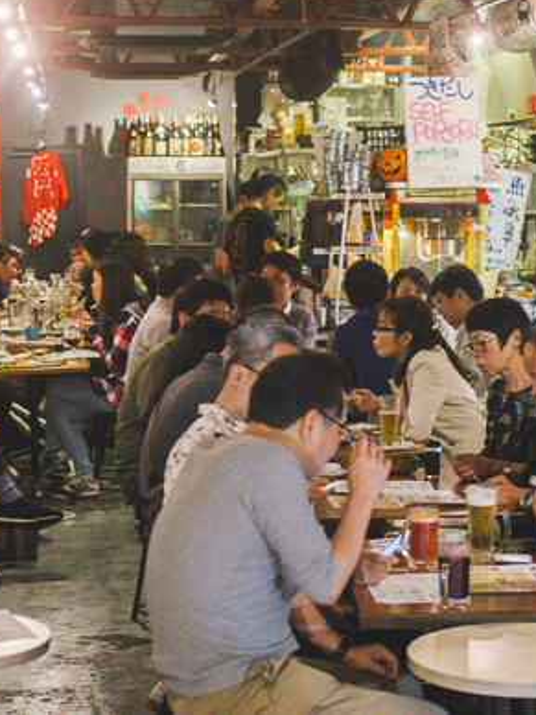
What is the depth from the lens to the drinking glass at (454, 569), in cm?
310.2
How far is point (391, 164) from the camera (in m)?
9.836
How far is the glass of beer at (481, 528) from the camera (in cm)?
345.7
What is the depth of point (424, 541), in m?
3.396
